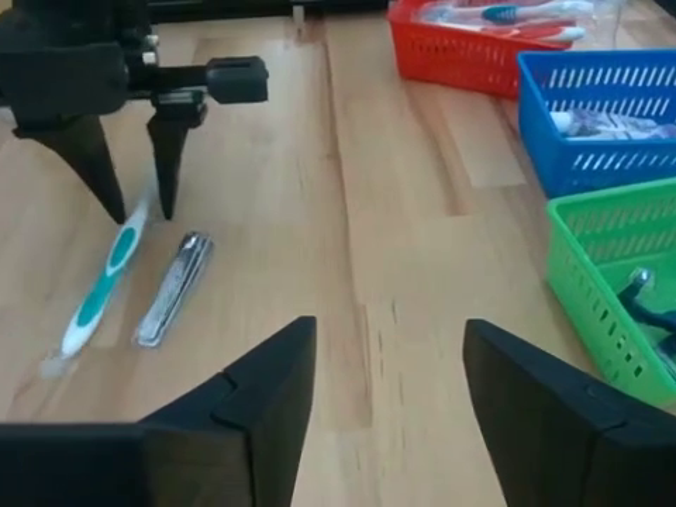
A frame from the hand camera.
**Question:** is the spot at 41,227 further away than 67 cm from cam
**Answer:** no

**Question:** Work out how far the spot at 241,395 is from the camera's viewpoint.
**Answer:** 6.8 cm

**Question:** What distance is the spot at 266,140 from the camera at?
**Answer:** 37.3 cm

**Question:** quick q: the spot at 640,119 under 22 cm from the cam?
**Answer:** no

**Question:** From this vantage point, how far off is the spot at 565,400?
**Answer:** 6.4 cm

